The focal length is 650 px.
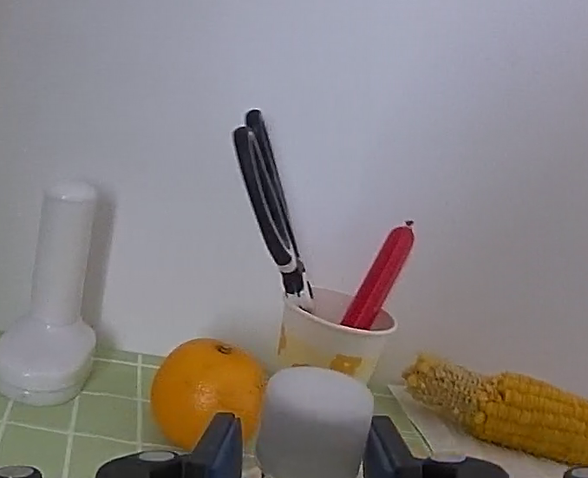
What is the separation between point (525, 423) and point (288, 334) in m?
0.182

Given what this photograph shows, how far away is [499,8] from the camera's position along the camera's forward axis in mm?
394

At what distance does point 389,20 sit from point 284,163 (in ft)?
0.364

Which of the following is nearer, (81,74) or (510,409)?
(81,74)

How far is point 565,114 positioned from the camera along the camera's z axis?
0.422 metres

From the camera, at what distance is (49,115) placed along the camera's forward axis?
0.363 metres

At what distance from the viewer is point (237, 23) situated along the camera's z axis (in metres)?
0.370

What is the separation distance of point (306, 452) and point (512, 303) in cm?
36.0

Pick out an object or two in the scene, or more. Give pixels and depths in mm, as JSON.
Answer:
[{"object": "white cap", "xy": [316, 428], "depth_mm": 129}]

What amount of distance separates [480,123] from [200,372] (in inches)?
9.32

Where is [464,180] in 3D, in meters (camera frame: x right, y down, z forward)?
(0.112, -0.039, 0.421)

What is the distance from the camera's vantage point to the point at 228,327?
42.0 cm

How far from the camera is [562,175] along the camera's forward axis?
1.425 ft

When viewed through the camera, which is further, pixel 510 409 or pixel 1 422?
pixel 510 409

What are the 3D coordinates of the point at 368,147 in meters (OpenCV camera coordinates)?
(0.046, -0.057, 0.403)

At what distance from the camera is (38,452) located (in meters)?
0.310

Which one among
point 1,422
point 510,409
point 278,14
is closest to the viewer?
point 1,422

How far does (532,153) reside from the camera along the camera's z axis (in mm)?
425
